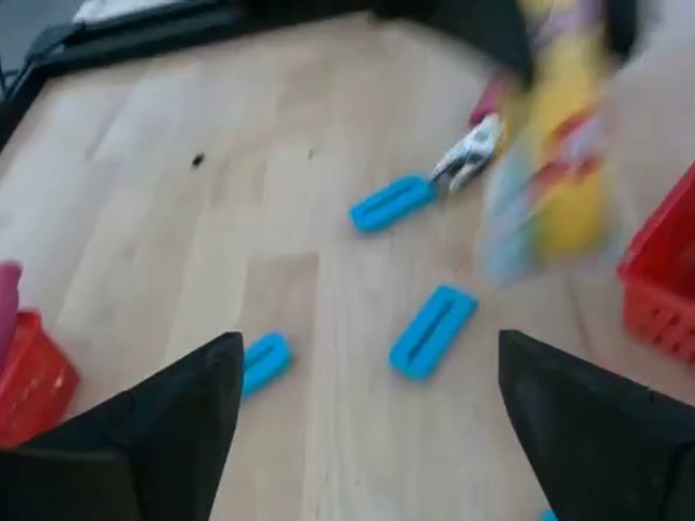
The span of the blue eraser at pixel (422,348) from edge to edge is 21 millimeters.
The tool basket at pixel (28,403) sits 248 millimeters from the camera.
